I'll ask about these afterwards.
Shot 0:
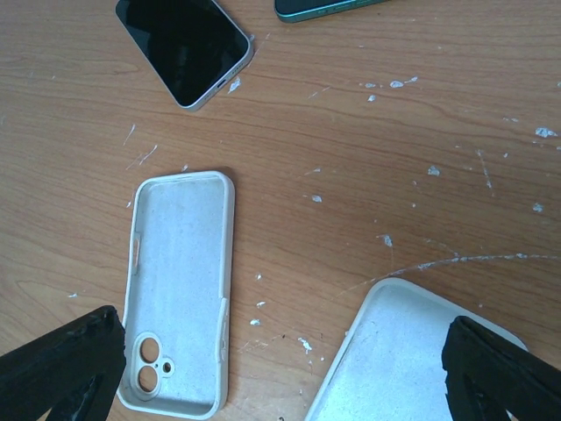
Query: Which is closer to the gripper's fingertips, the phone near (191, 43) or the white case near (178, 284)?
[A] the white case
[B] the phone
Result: [A]
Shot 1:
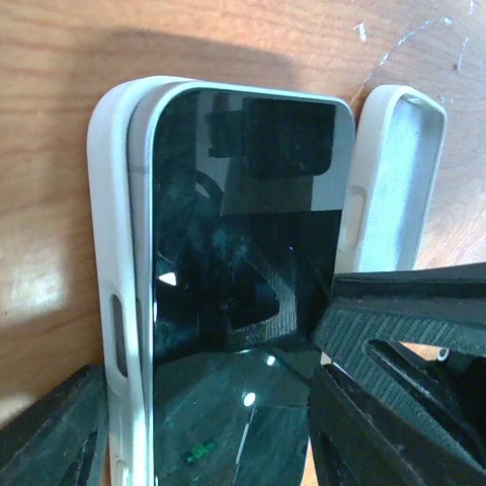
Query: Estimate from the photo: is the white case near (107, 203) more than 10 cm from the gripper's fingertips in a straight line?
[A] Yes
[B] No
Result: [B]
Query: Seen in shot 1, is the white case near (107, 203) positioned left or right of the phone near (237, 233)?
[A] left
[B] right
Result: [A]
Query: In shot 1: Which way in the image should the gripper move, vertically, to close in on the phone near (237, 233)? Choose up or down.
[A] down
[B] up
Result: [B]
